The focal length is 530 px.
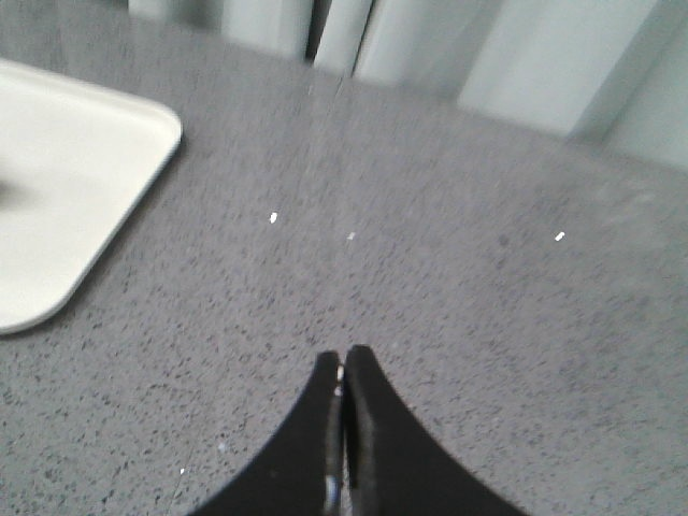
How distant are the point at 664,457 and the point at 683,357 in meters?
0.09

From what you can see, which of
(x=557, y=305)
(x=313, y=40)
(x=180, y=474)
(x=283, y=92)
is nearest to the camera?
(x=180, y=474)

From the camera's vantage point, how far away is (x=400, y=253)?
14.77 inches

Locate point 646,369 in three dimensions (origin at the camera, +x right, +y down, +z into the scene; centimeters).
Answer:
(19.8, 8.0, 34.6)

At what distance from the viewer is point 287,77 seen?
51.1 cm

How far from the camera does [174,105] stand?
1.460 feet

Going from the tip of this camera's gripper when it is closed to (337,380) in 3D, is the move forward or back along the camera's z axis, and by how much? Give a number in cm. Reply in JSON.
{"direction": "back", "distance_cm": 2.0}

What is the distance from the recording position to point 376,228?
0.39 meters

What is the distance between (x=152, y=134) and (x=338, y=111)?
16.8 cm

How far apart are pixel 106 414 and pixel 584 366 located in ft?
0.91

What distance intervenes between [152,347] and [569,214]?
34.6 cm

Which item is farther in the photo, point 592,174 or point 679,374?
point 592,174

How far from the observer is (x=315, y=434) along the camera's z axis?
7.9 centimetres

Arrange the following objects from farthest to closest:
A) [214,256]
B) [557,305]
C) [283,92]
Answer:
[283,92], [557,305], [214,256]

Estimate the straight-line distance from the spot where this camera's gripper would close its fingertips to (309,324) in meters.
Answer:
0.20

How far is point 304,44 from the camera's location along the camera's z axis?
540 mm

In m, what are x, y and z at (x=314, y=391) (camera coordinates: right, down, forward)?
(-0.005, 0.026, 0.093)

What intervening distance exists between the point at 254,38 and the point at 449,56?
0.20 m

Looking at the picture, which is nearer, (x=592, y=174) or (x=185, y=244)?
(x=185, y=244)

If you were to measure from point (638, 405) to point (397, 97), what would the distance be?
341 mm

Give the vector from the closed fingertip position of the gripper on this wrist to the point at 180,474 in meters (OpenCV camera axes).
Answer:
(-0.077, 0.073, 0.128)

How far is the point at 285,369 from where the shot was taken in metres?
0.29

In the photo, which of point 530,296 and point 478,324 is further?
point 530,296

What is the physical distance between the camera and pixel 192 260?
1.092 ft

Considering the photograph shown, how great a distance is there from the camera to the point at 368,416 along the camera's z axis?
0.276ft

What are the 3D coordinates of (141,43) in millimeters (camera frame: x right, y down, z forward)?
(-188, -191, 504)

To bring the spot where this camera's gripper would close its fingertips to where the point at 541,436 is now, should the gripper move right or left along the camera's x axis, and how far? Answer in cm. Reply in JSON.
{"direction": "right", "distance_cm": 10.8}
